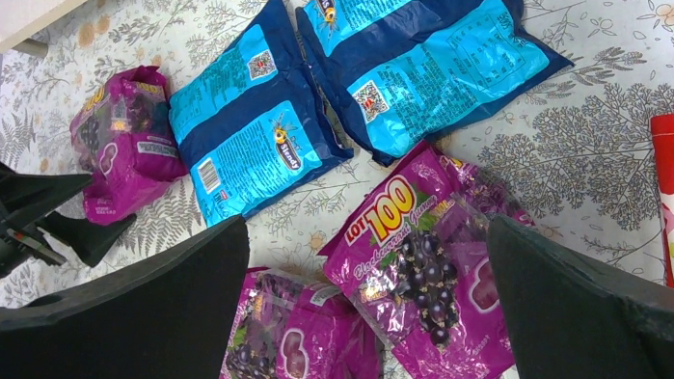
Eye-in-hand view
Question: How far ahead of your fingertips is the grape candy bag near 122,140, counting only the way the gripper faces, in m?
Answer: Around 0.218 metres forward.

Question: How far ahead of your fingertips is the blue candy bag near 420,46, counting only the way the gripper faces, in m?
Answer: Around 0.214 metres forward.

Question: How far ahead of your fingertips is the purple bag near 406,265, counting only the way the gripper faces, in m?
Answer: Around 0.059 metres forward.

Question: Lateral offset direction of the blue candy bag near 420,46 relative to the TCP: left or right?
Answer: I'm going with right.

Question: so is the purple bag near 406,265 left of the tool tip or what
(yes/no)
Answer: no

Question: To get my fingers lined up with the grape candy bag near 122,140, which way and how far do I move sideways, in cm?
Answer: From here, 25.6 centimetres left.

